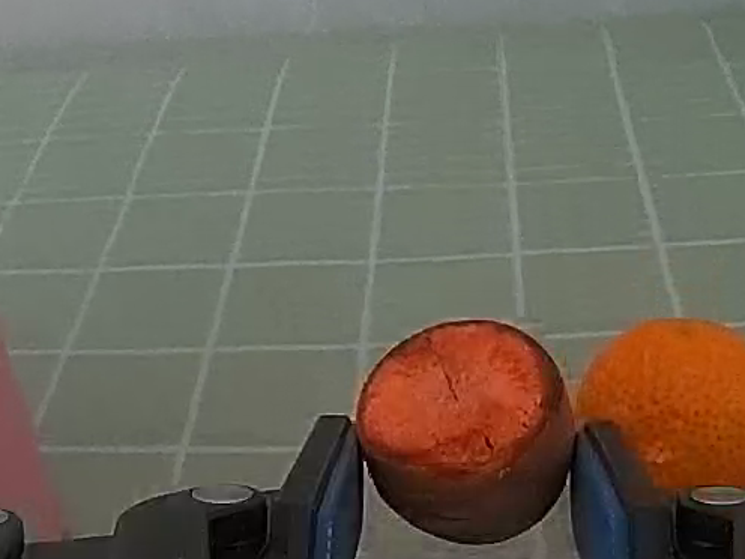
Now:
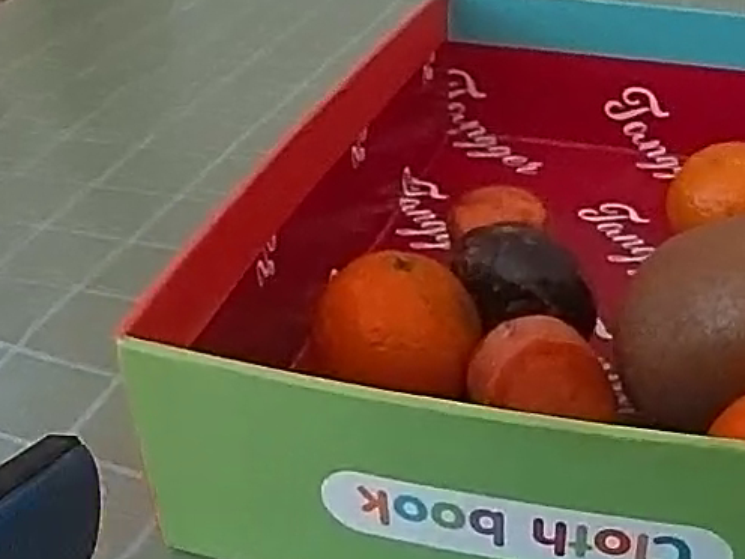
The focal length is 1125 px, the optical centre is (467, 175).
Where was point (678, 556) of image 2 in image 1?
out of view
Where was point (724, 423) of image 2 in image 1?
out of view
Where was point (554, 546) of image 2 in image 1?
out of view
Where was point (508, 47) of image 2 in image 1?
out of view
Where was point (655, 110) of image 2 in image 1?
out of view
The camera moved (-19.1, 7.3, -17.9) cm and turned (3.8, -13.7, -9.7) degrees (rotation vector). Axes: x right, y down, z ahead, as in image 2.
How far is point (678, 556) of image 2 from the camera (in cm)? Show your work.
Same point in image 1: out of view, so can't triangulate
Depth by eye ≈ 19.5 cm
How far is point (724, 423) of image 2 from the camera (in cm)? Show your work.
Same point in image 1: out of view, so can't triangulate
Depth by eye ≈ 22.8 cm
